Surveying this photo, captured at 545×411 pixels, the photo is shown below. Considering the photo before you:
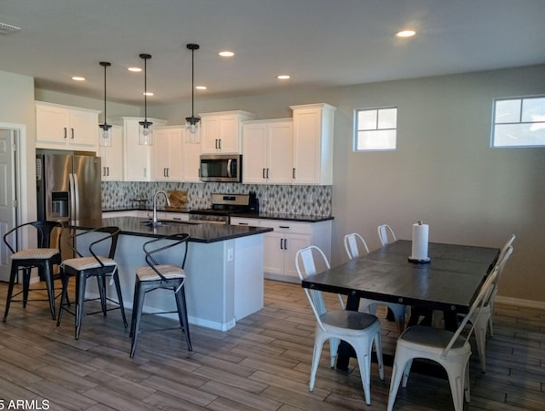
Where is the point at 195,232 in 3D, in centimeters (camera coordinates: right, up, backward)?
(-71, -25, -391)

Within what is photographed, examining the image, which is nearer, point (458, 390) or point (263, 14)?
point (458, 390)

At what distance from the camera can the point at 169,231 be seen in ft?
13.1

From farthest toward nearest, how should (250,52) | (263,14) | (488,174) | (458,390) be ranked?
(488,174) → (250,52) → (263,14) → (458,390)

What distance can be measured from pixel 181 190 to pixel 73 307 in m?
3.24

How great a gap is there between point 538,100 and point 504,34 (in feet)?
4.98

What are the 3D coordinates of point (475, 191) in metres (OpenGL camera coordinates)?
(2.40, 0.16, -5.06)

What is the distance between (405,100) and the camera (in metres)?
5.43

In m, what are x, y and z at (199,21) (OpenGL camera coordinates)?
(-0.59, 1.48, -3.40)

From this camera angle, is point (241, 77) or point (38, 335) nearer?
point (38, 335)

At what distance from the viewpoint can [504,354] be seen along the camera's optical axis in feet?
11.4

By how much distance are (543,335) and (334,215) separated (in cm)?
283

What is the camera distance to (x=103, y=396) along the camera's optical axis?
2.71 metres

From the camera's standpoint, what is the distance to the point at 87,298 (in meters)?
4.81

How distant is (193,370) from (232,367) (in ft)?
0.95

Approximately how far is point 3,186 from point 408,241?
5.09 metres

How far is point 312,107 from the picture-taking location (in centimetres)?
568

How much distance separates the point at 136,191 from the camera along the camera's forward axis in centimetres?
773

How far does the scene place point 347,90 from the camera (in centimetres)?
582

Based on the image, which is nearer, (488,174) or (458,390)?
(458,390)

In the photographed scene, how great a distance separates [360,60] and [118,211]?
4.40 m

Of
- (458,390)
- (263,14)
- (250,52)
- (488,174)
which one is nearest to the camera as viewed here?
(458,390)

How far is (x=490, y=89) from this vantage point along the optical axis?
4.93 metres
